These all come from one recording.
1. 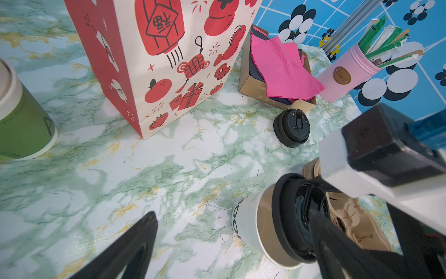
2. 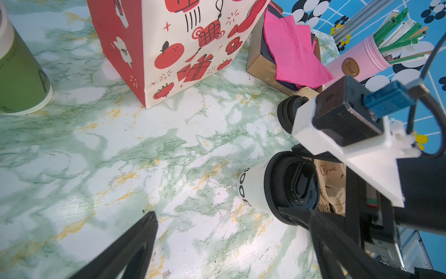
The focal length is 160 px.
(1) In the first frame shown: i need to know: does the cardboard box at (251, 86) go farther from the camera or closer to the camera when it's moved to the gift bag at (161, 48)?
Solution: closer
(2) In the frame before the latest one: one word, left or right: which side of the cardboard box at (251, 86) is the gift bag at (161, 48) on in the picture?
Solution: left
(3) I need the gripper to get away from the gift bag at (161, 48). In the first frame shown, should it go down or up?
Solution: down
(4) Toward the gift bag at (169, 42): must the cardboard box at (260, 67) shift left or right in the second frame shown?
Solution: left
